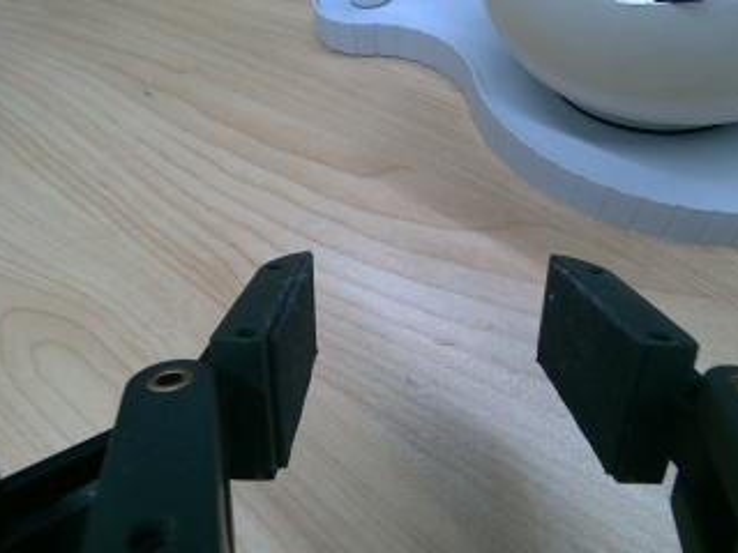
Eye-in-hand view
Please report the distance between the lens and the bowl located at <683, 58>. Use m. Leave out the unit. 0.121
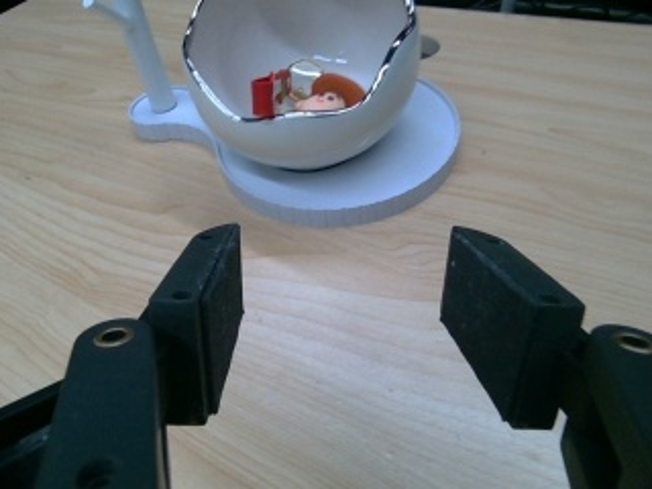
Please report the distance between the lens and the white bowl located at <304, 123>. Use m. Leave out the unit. 0.224
